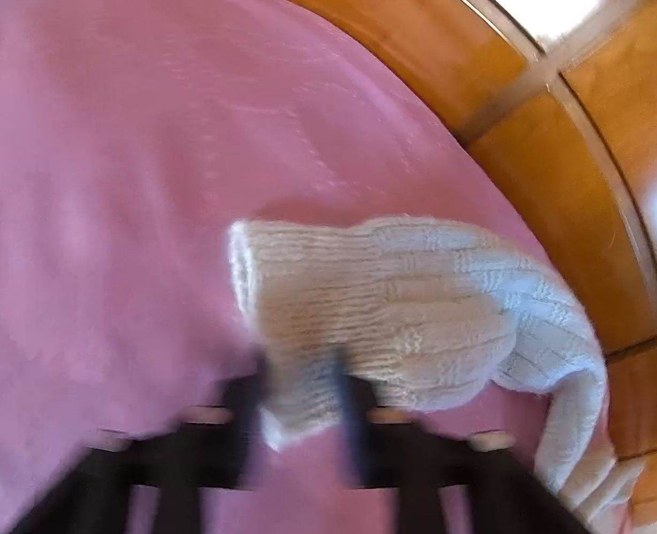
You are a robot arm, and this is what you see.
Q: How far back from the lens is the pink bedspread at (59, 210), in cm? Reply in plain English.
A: In camera coordinates, the pink bedspread at (59, 210) has a depth of 9.1cm.
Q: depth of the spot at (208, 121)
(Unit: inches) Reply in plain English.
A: The distance from the camera to the spot at (208, 121) is 5.6in.
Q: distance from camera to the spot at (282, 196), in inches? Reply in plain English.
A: From the lens, the spot at (282, 196) is about 6.0in away.
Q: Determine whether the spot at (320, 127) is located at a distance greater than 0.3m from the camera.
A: No
